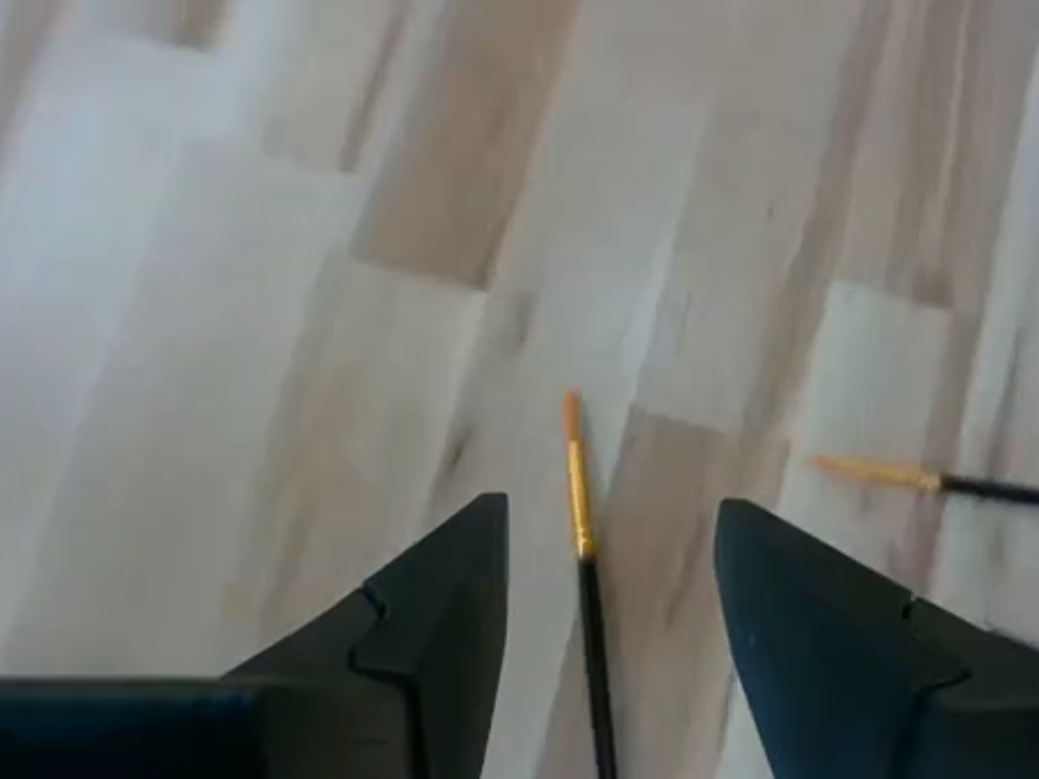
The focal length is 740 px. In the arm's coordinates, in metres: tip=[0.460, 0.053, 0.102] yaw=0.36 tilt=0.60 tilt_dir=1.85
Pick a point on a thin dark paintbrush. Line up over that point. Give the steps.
Thin dark paintbrush: pixel (590, 597)
Spot straight below the gripper: (574, 569)
Error right in the image ~ 0.005 m
Error up in the image ~ -0.007 m
Image right, in the arm's axes = (cos(yaw), sin(yaw)) = (cos(0.36), sin(0.36)) = (0.936, 0.352)
Image up, in the arm's axes = (-sin(yaw), cos(yaw)) = (-0.352, 0.936)
Move = error right * image right + error up * image up = 0.005 * (0.936, 0.352) + (-0.007) * (-0.352, 0.936) = (0.007, -0.005) m
New position = tip + move = (0.460, 0.053) + (0.007, -0.005) = (0.467, 0.048) m
Length of the move = sqrt(0.007**2 + (-0.005)**2) = 0.009 m
Lined up before moving (within 0.02 m)? 0.009 < 0.02, so yes
